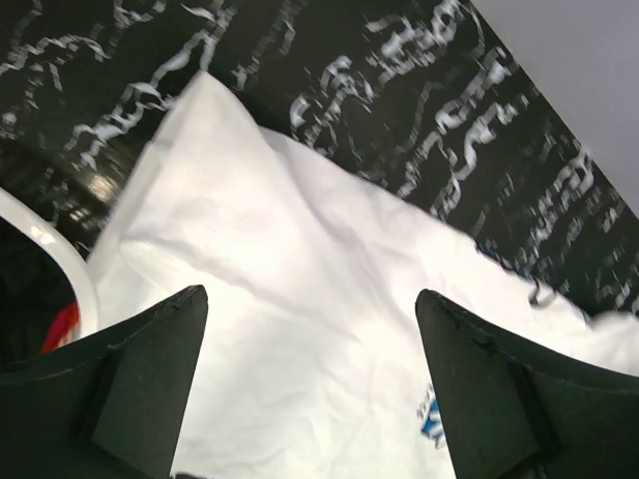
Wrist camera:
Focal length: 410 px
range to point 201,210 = 34 cm
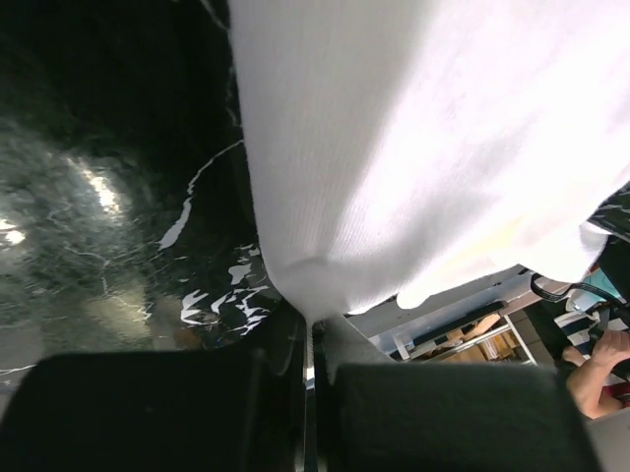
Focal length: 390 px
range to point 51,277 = 8 cm
